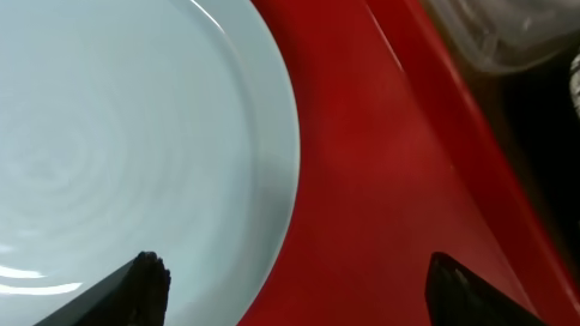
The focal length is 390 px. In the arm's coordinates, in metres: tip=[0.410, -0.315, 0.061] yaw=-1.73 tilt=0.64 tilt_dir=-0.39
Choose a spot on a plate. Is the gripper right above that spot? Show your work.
Plate: at (107, 133)
Going straight down, the gripper lands at: (271, 247)
Error right in the picture: about -0.064 m
Error up in the picture: about 0.042 m
Picture right, in the arm's axes = (cos(yaw), sin(yaw)) = (cos(-1.73), sin(-1.73)) = (-0.159, -0.987)
Picture up, in the arm's axes = (-sin(yaw), cos(yaw)) = (0.987, -0.159)
Move = error right * picture right + error up * picture up = -0.064 * (-0.159, -0.987) + 0.042 * (0.987, -0.159) = (0.052, 0.056) m
Goal = tip + move = (0.410, -0.315) + (0.052, 0.056) = (0.462, -0.259) m
Length of the move = sqrt(0.052^2 + 0.056^2) = 0.076 m
Lined up (within 0.02 m)? 0.076 >= 0.02, so no
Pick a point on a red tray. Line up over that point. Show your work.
Red tray: at (410, 193)
Going straight down, the gripper lands at: (271, 247)
Error right in the picture: about 0.062 m
Error up in the picture: about 0.021 m
Picture right, in the arm's axes = (cos(yaw), sin(yaw)) = (cos(-1.73), sin(-1.73)) = (-0.159, -0.987)
Picture up, in the arm's axes = (-sin(yaw), cos(yaw)) = (0.987, -0.159)
Move = error right * picture right + error up * picture up = 0.062 * (-0.159, -0.987) + 0.021 * (0.987, -0.159) = (0.011, -0.065) m
Goal = tip + move = (0.410, -0.315) + (0.011, -0.065) = (0.421, -0.380) m
Length of the move = sqrt(0.011^2 + (-0.065)^2) = 0.066 m
Lined up to begin with (within 0.02 m)? 0.066 >= 0.02, so no
